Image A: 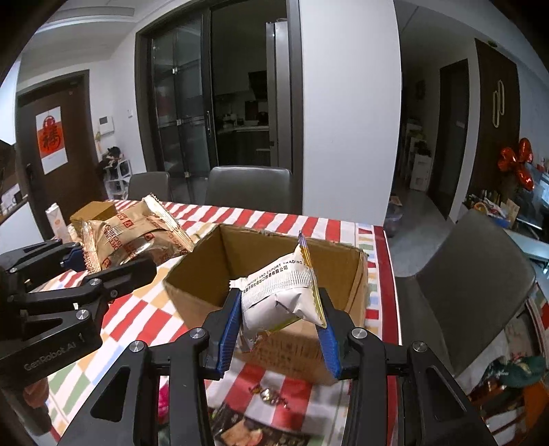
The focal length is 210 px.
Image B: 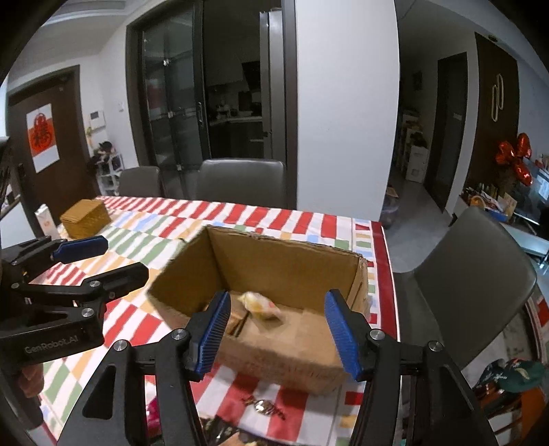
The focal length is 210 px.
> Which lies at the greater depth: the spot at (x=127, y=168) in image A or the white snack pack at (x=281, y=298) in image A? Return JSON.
{"value": "spot at (x=127, y=168) in image A"}
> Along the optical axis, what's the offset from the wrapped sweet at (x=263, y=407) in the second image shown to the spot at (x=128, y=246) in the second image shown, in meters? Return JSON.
{"value_m": 0.30}
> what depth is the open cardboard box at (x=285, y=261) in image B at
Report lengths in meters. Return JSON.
{"value_m": 0.29}
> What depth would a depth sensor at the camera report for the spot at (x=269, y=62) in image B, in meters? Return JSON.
{"value_m": 1.13}
